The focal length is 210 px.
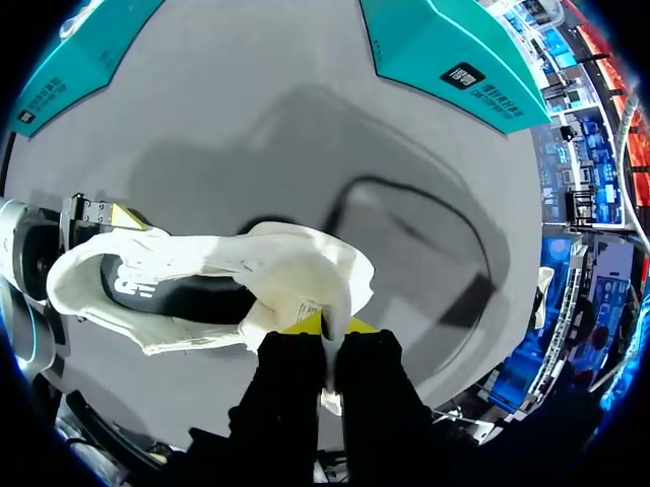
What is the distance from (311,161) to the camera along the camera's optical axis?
0.218 m

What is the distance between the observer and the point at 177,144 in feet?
0.570

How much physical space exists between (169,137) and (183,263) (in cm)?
14.0

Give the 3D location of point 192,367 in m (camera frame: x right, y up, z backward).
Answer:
(-0.165, -0.162, -0.182)

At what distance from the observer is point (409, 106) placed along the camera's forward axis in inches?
9.98

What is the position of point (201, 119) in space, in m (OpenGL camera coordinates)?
(-0.139, 0.125, -0.180)

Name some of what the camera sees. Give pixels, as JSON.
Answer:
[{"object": "white padded tongue", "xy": [306, 275]}]

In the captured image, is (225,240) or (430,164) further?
(430,164)

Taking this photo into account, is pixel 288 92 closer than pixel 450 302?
Yes

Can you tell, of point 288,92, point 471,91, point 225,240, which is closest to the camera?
point 225,240

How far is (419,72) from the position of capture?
0.704 ft

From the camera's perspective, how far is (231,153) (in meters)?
0.193

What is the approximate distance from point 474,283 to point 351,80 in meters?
0.370

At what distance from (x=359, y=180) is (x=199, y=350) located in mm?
269

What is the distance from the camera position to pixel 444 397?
31.2 cm

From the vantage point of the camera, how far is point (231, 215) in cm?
19.7

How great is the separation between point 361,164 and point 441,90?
0.202 metres

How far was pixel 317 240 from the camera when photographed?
0.199 metres
